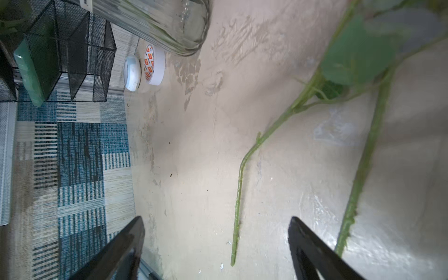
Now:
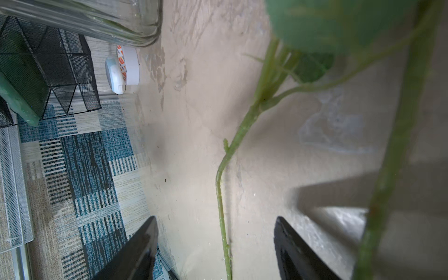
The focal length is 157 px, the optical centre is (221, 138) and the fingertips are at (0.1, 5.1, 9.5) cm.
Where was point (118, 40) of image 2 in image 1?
[162, 46]
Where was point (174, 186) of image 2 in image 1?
[182, 179]
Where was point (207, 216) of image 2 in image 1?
[217, 205]
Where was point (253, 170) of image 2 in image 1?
[273, 160]
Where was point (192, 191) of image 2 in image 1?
[205, 182]
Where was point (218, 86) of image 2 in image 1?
[252, 96]
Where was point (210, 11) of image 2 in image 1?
[255, 44]
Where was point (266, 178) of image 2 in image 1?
[284, 165]
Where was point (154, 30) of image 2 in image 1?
[196, 45]
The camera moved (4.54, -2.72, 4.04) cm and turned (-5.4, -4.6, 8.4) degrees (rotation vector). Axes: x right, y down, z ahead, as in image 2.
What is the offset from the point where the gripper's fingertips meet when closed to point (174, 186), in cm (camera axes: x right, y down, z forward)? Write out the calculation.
Match in image 1: (182, 179)
Lens distortion: small
Corrected for the turn = (182, 179) rotated by (5.4, 4.6, -8.4) degrees = (201, 167)
Parallax in x = 201 - 174 = 27 px
Pixels from centre = 201 - 221 = -20 px
Depth = (focal length * move right - pixels from centre * move ahead) / parallax = (157 * 4.54 - (-20) * 4.04) / 27 = (712.78 - (-80.8)) / 27 = 793.58 / 27 = 29.4 cm
Right of the camera ~ -8.7 cm
Down from the camera ~ 8.3 cm
Offset = (right, down, depth) - fingertips = (-8.7, 8.3, 29.4) - (0.1, 5.1, 9.5) = (-8.8, 3.2, 19.9) cm
Between the fingers? no
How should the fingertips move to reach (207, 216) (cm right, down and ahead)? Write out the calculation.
Match in image 1: (217, 205)
Lens distortion: small
Corrected for the turn = (217, 205) rotated by (5.4, 4.6, -8.4) degrees = (238, 187)
Parallax in x = 238 - 207 = 31 px
Pixels from centre = 238 - 221 = 17 px
Depth = (focal length * move right - pixels from centre * move ahead) / parallax = (157 * 4.54 - 17 * 4.04) / 31 = (712.78 - 68.68) / 31 = 644.1 / 31 = 20.8 cm
Right of the camera ~ -1.9 cm
Down from the camera ~ 9.6 cm
Offset = (right, down, depth) - fingertips = (-1.9, 9.6, 20.8) - (0.1, 5.1, 9.5) = (-2.0, 4.5, 11.3) cm
Between the fingers? no
